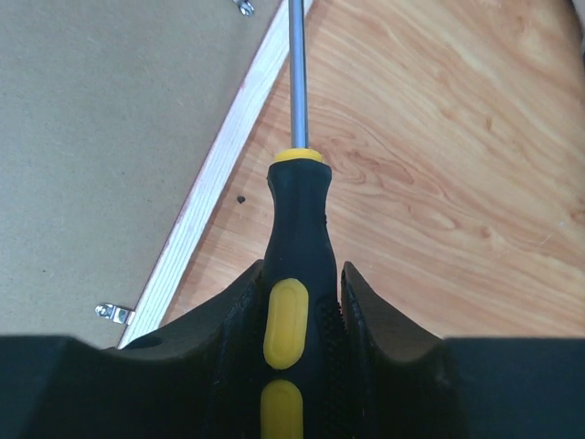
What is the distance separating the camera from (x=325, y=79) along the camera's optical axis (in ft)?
0.80

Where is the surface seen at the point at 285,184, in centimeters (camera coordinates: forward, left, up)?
(11.8, 0.2, 1.0)

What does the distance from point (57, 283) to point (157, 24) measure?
0.466 feet

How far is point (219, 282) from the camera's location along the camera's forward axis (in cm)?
24.3

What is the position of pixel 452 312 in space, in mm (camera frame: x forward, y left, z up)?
(300, -126, -73)

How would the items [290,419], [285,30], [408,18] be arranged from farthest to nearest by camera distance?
[408,18] → [285,30] → [290,419]

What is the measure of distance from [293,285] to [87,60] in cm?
16.5

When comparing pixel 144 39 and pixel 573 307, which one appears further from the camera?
pixel 573 307

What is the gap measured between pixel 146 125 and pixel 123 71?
0.03 metres

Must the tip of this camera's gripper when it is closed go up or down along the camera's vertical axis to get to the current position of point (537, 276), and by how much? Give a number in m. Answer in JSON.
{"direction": "down", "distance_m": 0.030}

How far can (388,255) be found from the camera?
0.28 meters

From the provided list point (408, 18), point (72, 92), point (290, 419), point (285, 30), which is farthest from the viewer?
point (408, 18)

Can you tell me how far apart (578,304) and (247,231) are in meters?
0.31

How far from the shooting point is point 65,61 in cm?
19.5

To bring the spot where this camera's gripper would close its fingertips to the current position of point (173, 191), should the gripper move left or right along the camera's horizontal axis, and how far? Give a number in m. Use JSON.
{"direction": "left", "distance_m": 0.069}

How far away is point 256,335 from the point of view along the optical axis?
10.9 cm

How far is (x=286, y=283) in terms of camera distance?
109 mm

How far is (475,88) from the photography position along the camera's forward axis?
274mm

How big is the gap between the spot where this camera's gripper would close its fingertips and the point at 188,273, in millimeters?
110

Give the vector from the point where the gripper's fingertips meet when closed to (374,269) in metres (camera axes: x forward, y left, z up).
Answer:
(0.124, -0.053, -0.016)

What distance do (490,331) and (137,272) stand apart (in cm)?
27.3

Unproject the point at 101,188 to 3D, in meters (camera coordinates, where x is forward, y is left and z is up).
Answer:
(0.208, 0.097, 0.016)

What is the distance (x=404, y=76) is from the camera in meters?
0.26

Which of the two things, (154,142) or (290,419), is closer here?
(290,419)

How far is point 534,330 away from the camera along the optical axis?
33.0 cm

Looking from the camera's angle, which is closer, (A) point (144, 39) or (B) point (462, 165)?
(A) point (144, 39)

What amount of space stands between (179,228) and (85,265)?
0.166 feet
